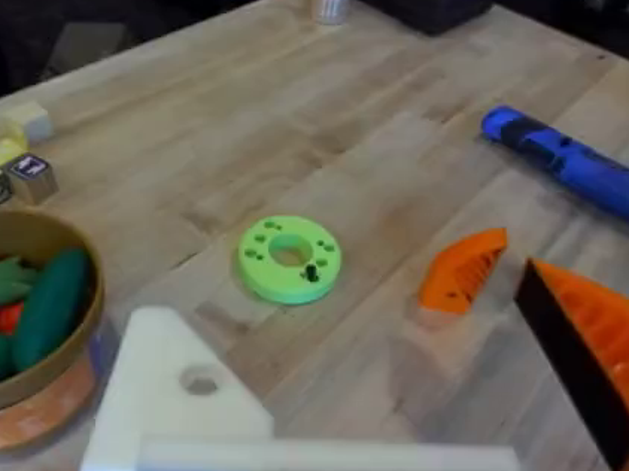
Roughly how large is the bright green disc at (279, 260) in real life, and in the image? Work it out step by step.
True span: about 8.9 cm
Opposite edges: (237, 260), (340, 260)
Span in the image = 340 - 237 = 103 px
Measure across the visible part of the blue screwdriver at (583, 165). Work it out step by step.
True span: about 4.7 cm
Opposite edges: (571, 190), (592, 149)
Span in the image = sqrt((592 - 571)^2 + (190 - 149)^2) = 46 px
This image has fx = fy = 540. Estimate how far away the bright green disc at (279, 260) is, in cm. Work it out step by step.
Depth = focal length * true span / span in the image = 540 * 8.9 / 103 = 46.7 cm
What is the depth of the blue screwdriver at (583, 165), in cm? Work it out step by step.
Depth = focal length * true span / span in the image = 540 * 4.7 / 46 = 55.2 cm
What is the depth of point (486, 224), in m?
0.548
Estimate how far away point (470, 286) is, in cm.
44.2
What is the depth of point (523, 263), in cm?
51.6
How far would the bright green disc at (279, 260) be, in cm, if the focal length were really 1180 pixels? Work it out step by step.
Depth = focal length * true span / span in the image = 1180 * 8.9 / 103 = 102.0 cm
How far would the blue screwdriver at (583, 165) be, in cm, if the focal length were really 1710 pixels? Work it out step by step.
Depth = focal length * true span / span in the image = 1710 * 4.7 / 46 = 174.7 cm
